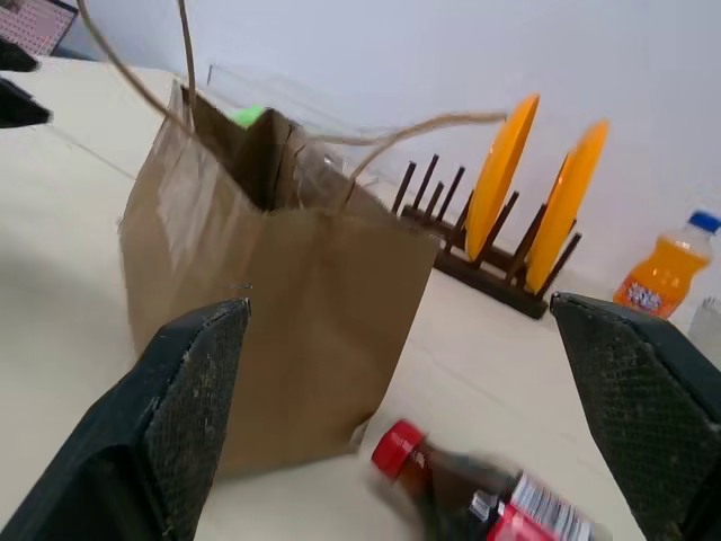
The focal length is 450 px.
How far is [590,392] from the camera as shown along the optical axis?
86 millimetres

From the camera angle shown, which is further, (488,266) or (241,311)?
(488,266)

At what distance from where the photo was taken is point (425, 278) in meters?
0.212

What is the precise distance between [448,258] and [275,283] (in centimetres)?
35.5

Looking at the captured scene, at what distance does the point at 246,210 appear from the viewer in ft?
0.533

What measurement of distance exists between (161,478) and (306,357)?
13.4cm

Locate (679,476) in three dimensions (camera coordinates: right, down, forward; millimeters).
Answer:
(47, 30, 64)

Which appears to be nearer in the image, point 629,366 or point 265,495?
point 629,366

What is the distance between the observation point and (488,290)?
48.5cm

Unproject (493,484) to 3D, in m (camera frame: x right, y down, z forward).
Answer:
(0.061, 0.095, 0.195)

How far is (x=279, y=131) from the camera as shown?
0.259 m

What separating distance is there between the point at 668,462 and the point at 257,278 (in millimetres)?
133

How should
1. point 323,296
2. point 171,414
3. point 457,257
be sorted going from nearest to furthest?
point 171,414, point 323,296, point 457,257

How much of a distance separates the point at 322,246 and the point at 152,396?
118mm

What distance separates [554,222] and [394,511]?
12.54 inches

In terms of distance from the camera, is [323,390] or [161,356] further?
[323,390]

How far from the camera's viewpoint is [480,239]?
1.495ft

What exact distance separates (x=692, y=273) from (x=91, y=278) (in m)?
0.597

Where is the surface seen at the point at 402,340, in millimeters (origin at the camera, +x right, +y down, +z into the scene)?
(24, 36, 224)

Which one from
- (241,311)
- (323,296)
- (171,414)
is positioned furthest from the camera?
(323,296)

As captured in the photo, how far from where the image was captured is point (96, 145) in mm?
468

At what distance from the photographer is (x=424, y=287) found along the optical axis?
0.704ft

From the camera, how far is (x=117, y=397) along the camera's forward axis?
0.201 feet
